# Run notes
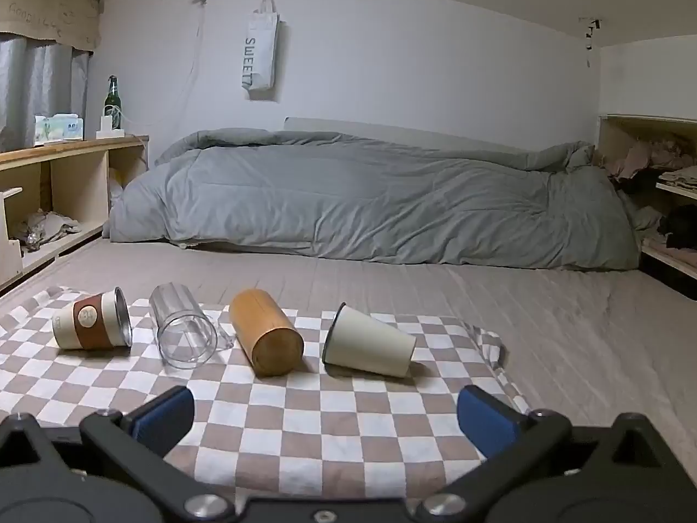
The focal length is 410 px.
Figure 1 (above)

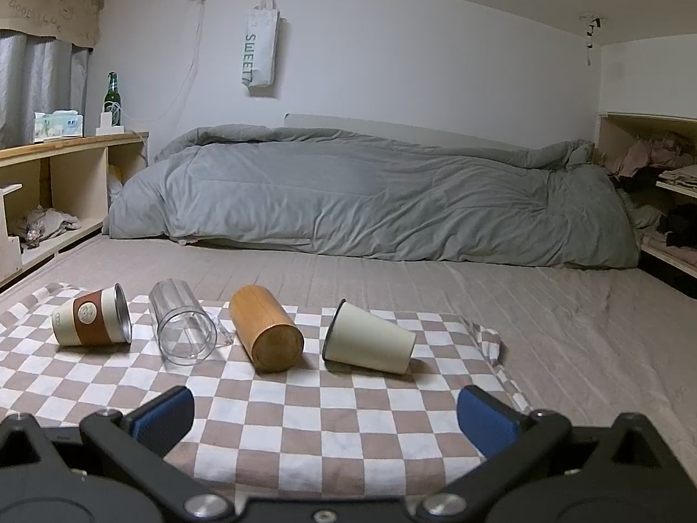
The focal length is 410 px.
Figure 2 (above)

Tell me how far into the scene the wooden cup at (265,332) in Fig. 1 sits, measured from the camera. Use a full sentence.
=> The camera is separated from the wooden cup at (265,332) in Fig. 1 by 468 millimetres.
